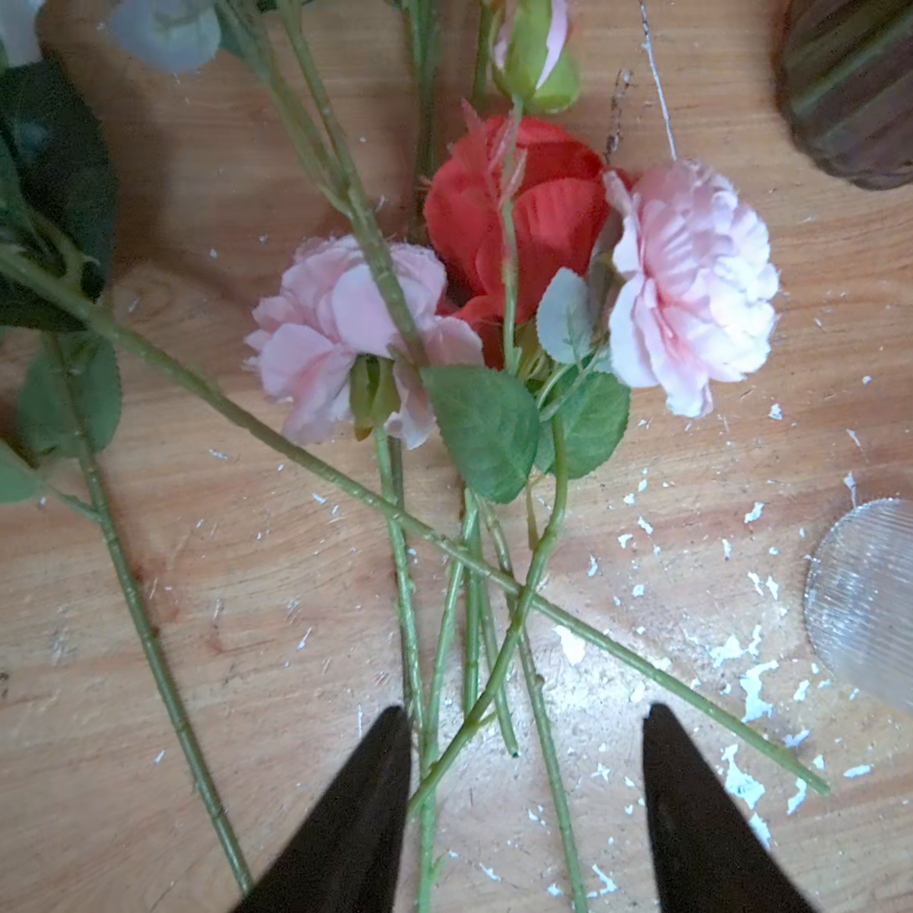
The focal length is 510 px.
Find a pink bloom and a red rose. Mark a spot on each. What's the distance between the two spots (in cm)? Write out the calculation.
Pink bloom: pixel (690, 325), depth ~ 14.7 cm
Red rose: pixel (558, 211), depth ~ 15.7 cm
Gap in the image plane ~ 5.1 cm
Depth gap = 15.7 - 14.7 = 1.0 cm
Straight-line distance = sqrt(gap in the image plane**2 + depth gap**2) = sqrt(5.1**2 + 1.0**2) = 5.2 cm
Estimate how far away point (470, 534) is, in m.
0.210
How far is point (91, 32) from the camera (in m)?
0.181
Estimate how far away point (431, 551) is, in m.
0.212
